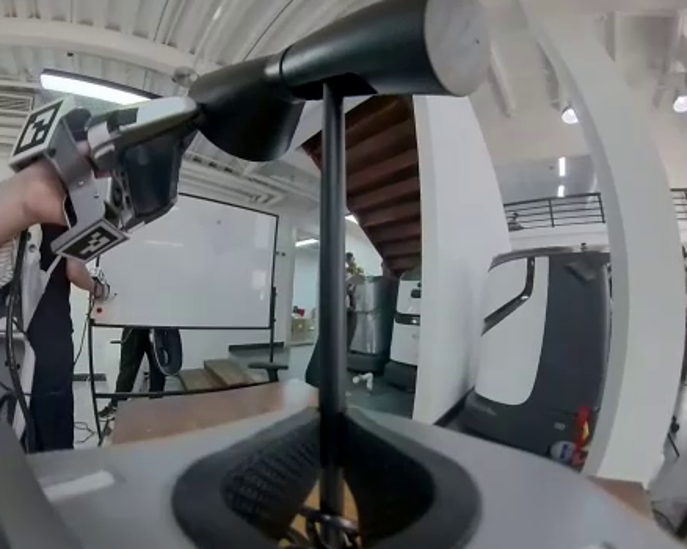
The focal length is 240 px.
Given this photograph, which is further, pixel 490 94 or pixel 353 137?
pixel 490 94

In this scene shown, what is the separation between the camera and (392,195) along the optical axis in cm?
253.3

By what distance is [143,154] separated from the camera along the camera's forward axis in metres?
0.172

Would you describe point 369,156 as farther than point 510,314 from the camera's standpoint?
Yes

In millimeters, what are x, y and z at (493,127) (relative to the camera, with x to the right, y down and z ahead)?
(3774, -3742, 4974)

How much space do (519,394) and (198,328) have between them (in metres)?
1.900

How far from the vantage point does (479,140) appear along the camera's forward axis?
2472mm

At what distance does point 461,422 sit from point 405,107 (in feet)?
7.701

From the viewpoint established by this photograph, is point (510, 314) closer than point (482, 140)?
Yes

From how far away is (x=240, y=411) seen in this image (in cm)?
54.8

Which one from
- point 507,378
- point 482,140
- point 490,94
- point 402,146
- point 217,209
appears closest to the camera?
point 507,378

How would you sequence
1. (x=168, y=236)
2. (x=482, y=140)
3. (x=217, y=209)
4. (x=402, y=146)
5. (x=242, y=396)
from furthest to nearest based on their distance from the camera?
(x=482, y=140)
(x=402, y=146)
(x=217, y=209)
(x=168, y=236)
(x=242, y=396)

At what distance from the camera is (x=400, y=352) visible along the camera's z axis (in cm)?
193.4

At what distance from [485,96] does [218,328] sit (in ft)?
23.890

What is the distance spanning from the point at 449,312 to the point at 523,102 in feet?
21.862

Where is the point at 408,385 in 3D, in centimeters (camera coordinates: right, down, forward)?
(54.1, 90.0, 178.5)

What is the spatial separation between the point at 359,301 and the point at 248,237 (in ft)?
4.279

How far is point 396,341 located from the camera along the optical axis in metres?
1.995

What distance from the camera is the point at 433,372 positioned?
1.085m

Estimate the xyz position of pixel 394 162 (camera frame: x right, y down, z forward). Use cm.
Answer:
(51.3, -112.8, 225.5)

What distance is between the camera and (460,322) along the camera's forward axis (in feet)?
4.507

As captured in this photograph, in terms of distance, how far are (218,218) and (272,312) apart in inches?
31.59

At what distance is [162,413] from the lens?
470 millimetres
